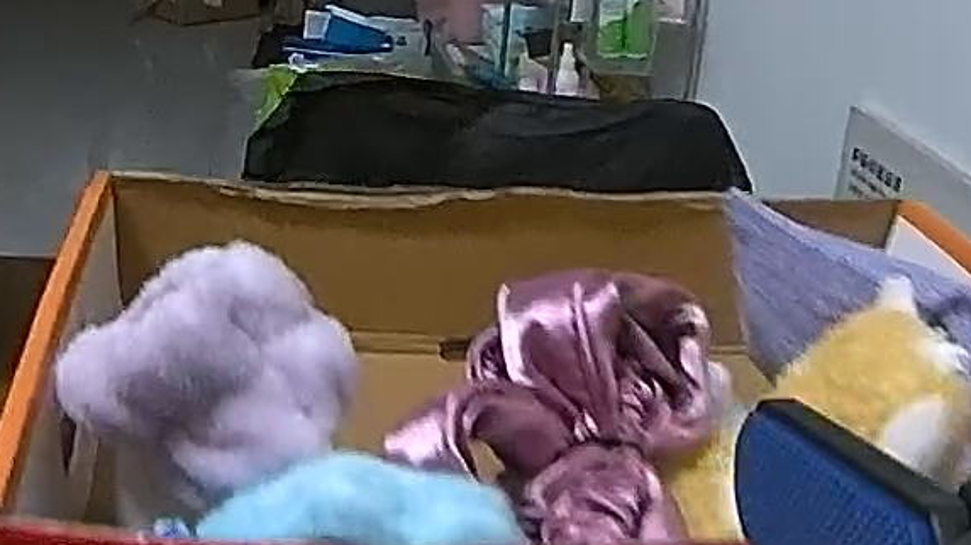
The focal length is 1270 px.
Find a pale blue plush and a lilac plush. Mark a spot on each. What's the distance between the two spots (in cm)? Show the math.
Pale blue plush: pixel (344, 513), depth ≈ 25.7 cm
Lilac plush: pixel (209, 366), depth ≈ 27.8 cm
Gap across the image ≈ 4.1 cm
Depth gap = 27.8 - 25.7 = 2.1 cm
Distance = √(gap across the image² + depth gap²) = √(4.1² + 2.1²) = 4.6 cm
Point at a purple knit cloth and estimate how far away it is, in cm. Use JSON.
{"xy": [810, 281], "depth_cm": 34.5}
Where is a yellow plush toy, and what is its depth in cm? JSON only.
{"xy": [870, 383], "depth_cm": 29.1}
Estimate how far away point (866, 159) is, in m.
1.437
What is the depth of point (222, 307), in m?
0.278
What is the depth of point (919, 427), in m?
0.280
